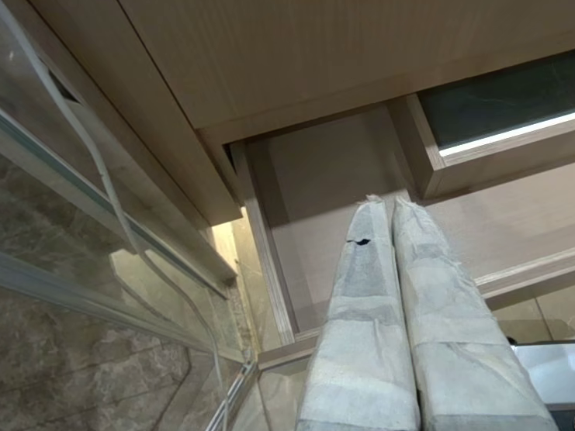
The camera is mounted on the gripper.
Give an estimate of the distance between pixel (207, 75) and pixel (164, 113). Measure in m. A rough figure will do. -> About 0.07 m
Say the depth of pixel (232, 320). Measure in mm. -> About 987 mm
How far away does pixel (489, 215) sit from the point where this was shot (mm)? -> About 782 mm
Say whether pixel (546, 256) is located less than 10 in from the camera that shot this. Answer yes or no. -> No
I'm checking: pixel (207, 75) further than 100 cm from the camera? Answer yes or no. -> No
